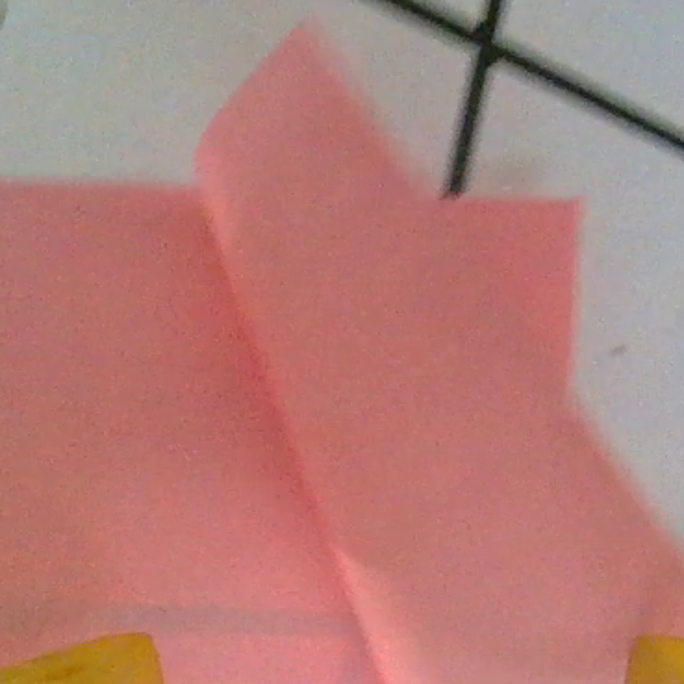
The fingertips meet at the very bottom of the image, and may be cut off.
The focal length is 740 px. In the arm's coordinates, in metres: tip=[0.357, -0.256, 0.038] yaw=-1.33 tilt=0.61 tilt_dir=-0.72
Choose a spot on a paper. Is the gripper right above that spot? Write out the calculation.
Paper: pixel (269, 434)
Spot straight below the gripper: (301, 593)
Error right in the image ≈ -0.005 m
Error up in the image ≈ 0.026 m
Image right, in the arm's axes = (cos(yaw), sin(yaw)) = (cos(-1.33), sin(-1.33)) = (0.238, -0.971)
Image up, in the arm's axes = (-sin(yaw), cos(yaw)) = (0.971, 0.238)
Move = error right * image right + error up * image up = -0.005 * (0.238, -0.971) + 0.026 * (0.971, 0.238) = (0.024, 0.011) m
Goal = tip + move = (0.357, -0.256) + (0.024, 0.011) = (0.381, -0.245) m
Distance to move = sqrt(0.024^2 + 0.011^2) = 0.026 m
Lined up (within 0.02 m)? 0.026 >= 0.02, so no
